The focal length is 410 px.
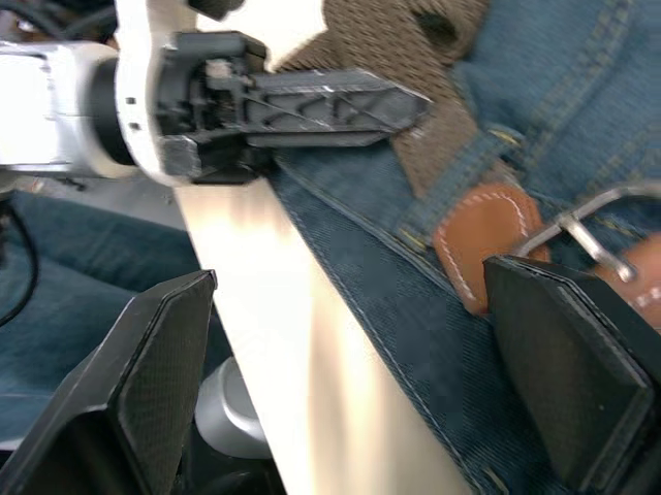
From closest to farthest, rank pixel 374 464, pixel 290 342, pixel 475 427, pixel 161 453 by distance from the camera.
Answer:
pixel 161 453 < pixel 475 427 < pixel 374 464 < pixel 290 342

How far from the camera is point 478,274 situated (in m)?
0.11

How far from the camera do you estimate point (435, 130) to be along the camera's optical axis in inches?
5.37

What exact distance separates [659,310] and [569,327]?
0.04 meters

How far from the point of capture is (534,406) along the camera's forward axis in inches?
3.02

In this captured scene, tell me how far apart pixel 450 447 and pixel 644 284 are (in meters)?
0.06

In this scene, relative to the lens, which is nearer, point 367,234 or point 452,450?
point 452,450

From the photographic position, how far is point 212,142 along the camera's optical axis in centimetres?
14.7

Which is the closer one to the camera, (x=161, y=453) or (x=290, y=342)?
(x=161, y=453)

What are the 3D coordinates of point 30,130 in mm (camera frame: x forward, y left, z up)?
(158, 118, 44)

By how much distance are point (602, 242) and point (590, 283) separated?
35 millimetres

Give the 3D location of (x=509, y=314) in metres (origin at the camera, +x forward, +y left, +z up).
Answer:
(0.085, -0.038, -0.015)

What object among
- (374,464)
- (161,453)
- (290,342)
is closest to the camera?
(161,453)

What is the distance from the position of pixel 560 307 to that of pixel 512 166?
6.6 centimetres

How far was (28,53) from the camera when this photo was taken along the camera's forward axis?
15.4 centimetres

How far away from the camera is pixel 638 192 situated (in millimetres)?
93

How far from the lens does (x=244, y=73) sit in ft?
0.48

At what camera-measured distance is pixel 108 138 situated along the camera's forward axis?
161 millimetres

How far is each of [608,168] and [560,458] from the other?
0.242ft

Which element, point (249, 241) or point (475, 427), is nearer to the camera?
point (475, 427)

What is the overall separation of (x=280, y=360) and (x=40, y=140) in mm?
130

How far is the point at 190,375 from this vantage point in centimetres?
8.2

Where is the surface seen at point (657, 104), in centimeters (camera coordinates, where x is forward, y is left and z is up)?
(10.3, -8.5, 3.6)
